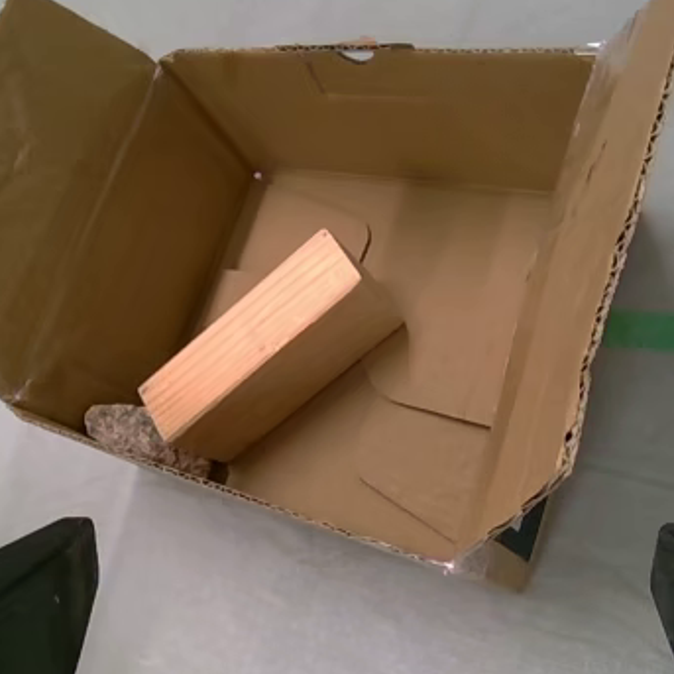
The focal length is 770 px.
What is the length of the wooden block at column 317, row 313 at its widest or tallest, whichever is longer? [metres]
0.121 m
